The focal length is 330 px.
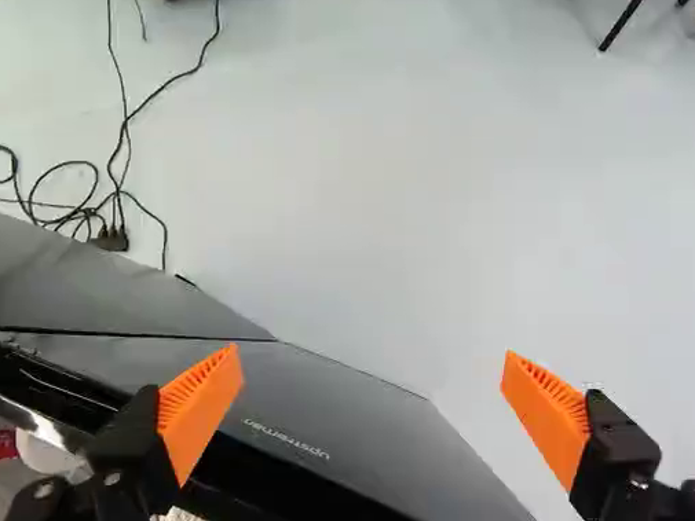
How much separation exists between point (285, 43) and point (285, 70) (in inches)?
4.77

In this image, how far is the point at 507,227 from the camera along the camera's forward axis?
104.2 centimetres

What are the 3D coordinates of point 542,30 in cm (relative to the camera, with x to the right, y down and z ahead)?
(72.8, -85.5, 122.0)

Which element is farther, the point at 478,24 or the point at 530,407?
the point at 478,24

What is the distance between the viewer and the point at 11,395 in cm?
20.9

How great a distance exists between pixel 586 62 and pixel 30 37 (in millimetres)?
2144

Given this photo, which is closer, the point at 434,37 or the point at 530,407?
the point at 530,407

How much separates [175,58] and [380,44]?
0.760 meters

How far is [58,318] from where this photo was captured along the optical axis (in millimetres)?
333

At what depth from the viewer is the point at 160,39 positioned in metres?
1.347

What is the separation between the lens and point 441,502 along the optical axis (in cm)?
22.6

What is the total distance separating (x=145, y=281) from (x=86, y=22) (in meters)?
1.325

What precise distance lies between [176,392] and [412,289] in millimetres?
921

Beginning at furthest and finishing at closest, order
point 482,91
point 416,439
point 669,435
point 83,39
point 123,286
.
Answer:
point 83,39, point 482,91, point 669,435, point 123,286, point 416,439

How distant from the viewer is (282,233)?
110.5 cm

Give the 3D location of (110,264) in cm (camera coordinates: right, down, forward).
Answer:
(-46.4, 1.0, 68.6)

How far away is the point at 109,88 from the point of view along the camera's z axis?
4.301ft

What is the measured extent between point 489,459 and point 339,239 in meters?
0.790

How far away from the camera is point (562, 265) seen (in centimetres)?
99.3

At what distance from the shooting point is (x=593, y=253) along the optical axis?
3.257 feet

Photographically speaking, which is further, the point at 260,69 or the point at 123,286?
the point at 260,69

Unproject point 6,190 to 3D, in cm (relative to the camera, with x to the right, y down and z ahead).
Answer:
(-119.4, -24.3, 124.2)

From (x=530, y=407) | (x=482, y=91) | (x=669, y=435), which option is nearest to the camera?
(x=530, y=407)
